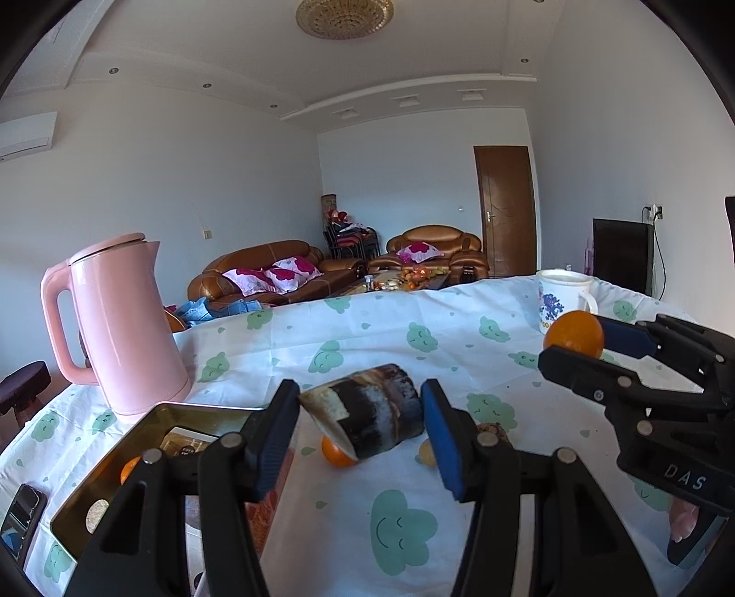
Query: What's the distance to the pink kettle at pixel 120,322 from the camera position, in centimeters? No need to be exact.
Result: 24 centimeters or so.
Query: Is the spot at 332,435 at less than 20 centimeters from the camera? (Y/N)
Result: Y.
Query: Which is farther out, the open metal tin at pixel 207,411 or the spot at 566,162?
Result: That would be the spot at 566,162.
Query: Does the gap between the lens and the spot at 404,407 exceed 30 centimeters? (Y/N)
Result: N.
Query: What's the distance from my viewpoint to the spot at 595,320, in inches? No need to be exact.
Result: It's 4 inches away.
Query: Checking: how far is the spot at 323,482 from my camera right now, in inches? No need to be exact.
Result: The depth is 7 inches.
